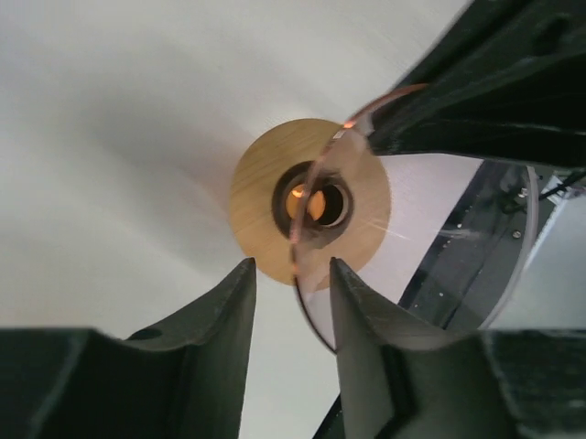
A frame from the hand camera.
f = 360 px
Pixel (275, 343) is how far from the camera?

40.1 cm

Let me know the depth of pixel (569, 41).

8.4 cm

Which one is farther, camera-wise: pixel (210, 54) or pixel (507, 133)?

Pixel (210, 54)

How far off is pixel (79, 212) from whoever took this picture?

33.9 cm

Is pixel (296, 334) nearer the camera than pixel (163, 337), or is it the reverse?

Pixel (163, 337)

Pixel (275, 343) and pixel (507, 133): distance?

33.2 cm

